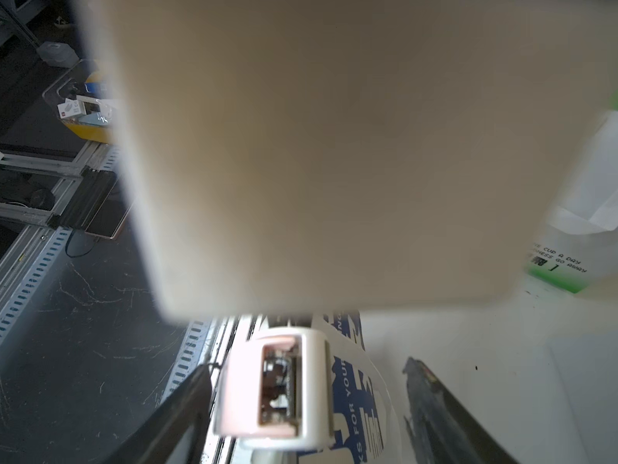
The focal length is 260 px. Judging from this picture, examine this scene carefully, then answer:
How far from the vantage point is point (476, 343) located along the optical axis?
0.414 m

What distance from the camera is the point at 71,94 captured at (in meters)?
0.616

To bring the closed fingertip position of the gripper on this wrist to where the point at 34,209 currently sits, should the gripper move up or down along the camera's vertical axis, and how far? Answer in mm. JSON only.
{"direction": "up", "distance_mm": 98}

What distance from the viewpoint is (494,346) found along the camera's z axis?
1.347ft

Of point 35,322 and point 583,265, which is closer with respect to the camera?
point 583,265

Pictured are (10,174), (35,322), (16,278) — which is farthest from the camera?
(10,174)

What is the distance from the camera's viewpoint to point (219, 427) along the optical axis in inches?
2.92

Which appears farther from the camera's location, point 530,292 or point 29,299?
point 29,299

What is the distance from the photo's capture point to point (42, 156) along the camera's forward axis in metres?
0.658

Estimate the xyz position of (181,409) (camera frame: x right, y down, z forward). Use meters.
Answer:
(-0.037, 0.047, 0.075)

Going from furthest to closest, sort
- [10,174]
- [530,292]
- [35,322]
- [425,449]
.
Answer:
[10,174]
[35,322]
[530,292]
[425,449]

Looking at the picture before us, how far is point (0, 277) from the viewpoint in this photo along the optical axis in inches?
20.83

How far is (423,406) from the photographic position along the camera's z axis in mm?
85

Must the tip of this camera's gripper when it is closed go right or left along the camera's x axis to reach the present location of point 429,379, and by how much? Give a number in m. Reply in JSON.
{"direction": "right", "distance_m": 0.039}

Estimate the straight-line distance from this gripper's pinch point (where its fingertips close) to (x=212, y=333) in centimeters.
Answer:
40.7

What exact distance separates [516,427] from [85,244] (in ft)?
2.685

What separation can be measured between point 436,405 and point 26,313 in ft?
2.376

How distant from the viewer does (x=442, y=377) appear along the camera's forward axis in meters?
0.399

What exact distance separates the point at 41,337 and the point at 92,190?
295mm

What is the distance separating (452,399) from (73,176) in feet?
2.738

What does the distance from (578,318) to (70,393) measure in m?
0.828

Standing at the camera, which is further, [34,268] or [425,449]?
[34,268]

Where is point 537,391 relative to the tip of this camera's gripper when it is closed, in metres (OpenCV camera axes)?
(0.328, 0.164, 0.287)

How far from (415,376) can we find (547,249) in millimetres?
463

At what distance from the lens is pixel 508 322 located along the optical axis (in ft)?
1.389

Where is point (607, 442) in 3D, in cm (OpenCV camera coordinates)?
(38.9, 25.8, 35.1)

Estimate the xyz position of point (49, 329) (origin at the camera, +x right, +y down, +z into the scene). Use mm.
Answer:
(-484, 168, 477)
